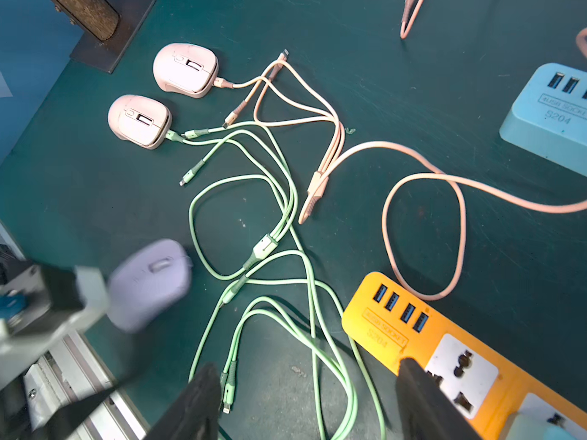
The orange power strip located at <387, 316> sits 206 mm from the camera.
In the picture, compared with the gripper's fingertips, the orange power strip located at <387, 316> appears higher.
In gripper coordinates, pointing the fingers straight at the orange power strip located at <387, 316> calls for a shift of 61 mm right and 62 mm down.
